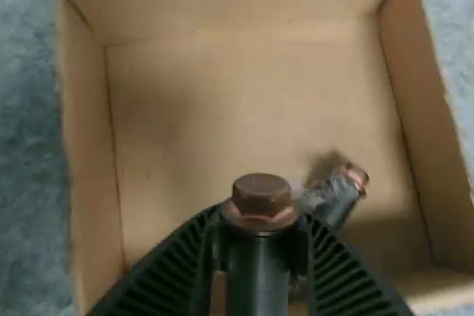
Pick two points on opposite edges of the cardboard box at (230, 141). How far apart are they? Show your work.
True size ~ 16.3 cm
Edge pixels: (67, 153), (454, 126)
Size in the image = sqrt((454 - 67)**2 + (153 - 126)**2) = 388 px
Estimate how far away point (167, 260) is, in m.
0.095
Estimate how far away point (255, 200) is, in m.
0.107
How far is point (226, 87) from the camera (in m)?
0.232
